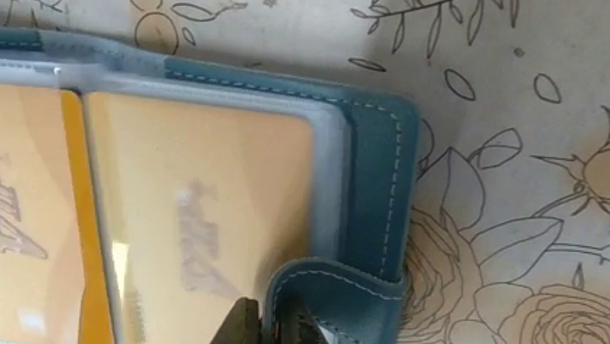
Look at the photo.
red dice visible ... No.
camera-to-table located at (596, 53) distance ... 11.0 cm.
